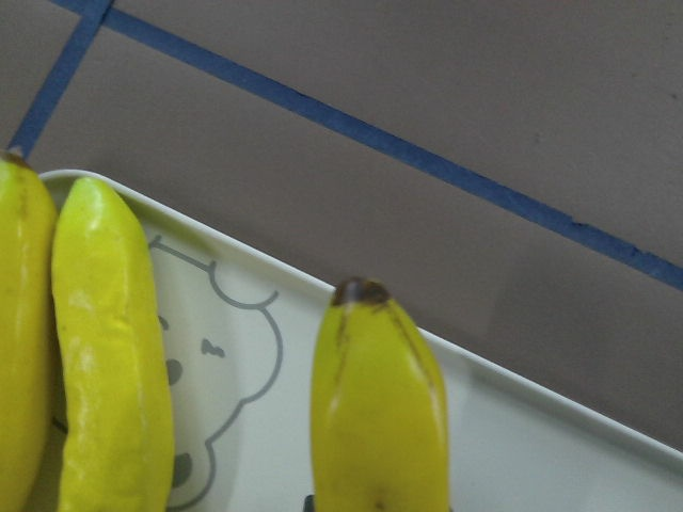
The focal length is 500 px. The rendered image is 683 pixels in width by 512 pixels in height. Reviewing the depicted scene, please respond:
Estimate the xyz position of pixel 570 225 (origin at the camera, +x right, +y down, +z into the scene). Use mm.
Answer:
(102, -15, 222)

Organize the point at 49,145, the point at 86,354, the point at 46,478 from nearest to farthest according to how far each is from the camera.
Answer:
1. the point at 86,354
2. the point at 46,478
3. the point at 49,145

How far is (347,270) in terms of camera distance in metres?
0.215

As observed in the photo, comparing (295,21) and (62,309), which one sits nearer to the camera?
(62,309)

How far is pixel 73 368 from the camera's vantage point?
0.173 m

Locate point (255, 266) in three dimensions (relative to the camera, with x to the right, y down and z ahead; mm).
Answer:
(-36, 3, 210)

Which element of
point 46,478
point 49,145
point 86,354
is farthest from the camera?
point 49,145

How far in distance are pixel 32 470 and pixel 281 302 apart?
0.109 metres

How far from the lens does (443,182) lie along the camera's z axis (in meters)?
0.222

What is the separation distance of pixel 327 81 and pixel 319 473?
16.5 centimetres

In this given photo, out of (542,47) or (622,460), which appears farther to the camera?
(542,47)

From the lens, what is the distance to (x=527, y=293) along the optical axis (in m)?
0.217

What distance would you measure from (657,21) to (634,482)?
0.697 ft

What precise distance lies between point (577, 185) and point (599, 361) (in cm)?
7.8

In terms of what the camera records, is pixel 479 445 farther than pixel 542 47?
No

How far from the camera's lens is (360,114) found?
22.5 centimetres

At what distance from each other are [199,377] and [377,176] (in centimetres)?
11.5

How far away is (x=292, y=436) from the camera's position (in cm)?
20.3

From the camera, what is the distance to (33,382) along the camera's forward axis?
0.175 meters

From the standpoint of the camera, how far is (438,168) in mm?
223

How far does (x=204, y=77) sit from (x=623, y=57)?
196mm

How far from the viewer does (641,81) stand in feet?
0.765

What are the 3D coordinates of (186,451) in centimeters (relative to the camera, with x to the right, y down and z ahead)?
(-6.3, 7.8, 20.1)
